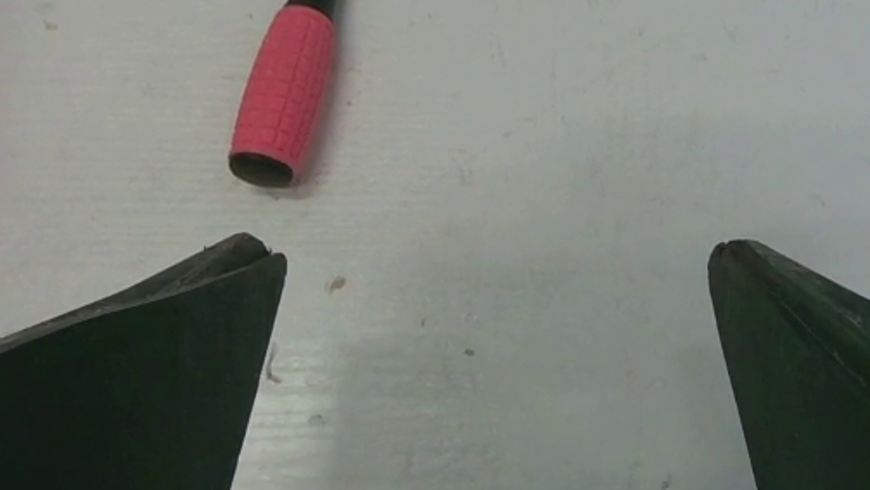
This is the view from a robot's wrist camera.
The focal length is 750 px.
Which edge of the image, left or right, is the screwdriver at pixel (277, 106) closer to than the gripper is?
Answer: Left
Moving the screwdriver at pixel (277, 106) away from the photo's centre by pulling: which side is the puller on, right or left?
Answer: Left
